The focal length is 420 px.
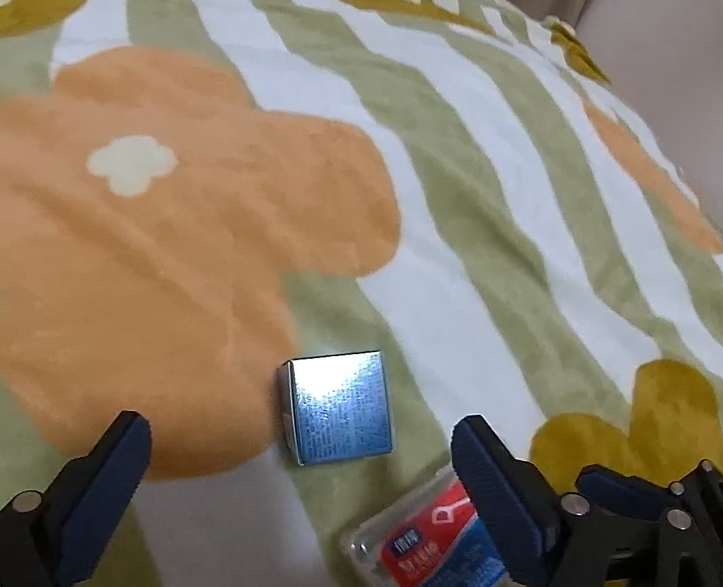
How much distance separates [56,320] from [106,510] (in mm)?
97

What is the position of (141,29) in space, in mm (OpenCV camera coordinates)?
(-188, -242, 277)

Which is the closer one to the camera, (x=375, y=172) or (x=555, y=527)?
(x=555, y=527)

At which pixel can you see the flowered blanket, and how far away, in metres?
(141, 217), 0.163 metres

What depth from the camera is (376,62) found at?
30.5cm

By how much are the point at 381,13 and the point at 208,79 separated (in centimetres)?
27.1

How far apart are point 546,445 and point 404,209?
0.153m

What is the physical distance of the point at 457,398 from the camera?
193 mm

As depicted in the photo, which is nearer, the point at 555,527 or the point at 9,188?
the point at 555,527

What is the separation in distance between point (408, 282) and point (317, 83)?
16.0cm

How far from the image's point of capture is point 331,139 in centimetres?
23.1

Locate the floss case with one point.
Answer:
[427, 560]

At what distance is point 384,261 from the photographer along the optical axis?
0.216 metres

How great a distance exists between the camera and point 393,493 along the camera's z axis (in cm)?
15.9

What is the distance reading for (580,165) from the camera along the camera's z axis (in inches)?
12.83

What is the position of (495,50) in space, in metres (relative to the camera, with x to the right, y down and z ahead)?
(0.145, -0.246, 0.356)

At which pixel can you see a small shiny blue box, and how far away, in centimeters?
[340, 409], 13.7 centimeters

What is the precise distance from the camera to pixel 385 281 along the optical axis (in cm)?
21.0

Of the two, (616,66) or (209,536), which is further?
(616,66)

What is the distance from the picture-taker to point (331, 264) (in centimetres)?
20.0
